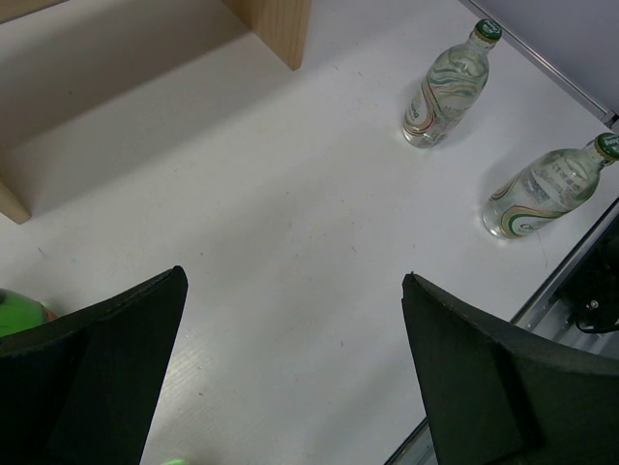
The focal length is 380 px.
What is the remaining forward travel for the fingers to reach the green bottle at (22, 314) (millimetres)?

Still 58 millimetres.

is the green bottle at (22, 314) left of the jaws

Yes

